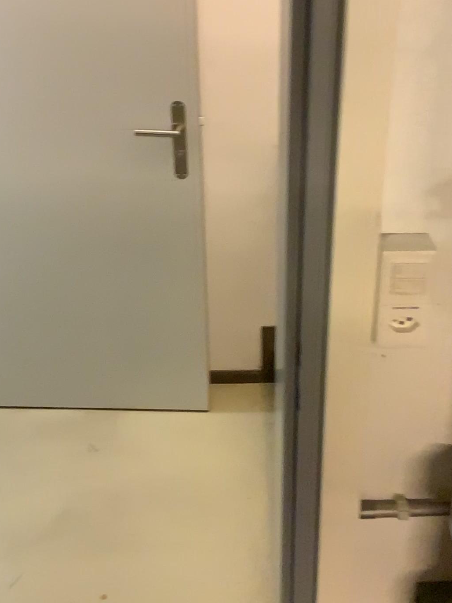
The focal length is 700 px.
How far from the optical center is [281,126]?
164 cm

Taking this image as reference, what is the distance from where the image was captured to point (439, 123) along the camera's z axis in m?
0.81

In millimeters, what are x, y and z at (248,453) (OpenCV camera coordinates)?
(73, 488, 2301)

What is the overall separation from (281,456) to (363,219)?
433 millimetres

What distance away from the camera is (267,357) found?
2576 mm

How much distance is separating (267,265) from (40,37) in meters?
1.03

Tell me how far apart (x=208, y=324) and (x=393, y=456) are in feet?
4.92

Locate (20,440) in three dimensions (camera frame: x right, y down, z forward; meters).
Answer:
(-0.67, 0.45, 2.39)

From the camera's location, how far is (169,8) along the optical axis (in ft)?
6.16

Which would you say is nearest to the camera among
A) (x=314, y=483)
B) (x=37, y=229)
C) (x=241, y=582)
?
(x=314, y=483)

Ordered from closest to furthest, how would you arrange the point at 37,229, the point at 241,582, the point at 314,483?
the point at 314,483, the point at 241,582, the point at 37,229

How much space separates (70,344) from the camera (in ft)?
7.97

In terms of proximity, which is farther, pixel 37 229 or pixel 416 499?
pixel 37 229

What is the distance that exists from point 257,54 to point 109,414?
1.31 metres

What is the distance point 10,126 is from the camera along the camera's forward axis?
208cm

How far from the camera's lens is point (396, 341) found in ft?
2.96

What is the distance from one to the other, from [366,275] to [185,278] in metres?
1.45

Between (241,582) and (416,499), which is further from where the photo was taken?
(241,582)

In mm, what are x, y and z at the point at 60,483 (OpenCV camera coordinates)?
(-501, 548, 2198)

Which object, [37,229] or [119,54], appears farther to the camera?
[37,229]

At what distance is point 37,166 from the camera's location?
2.13 m

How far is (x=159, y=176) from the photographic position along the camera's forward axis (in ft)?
6.93

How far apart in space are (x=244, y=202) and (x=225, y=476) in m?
0.88
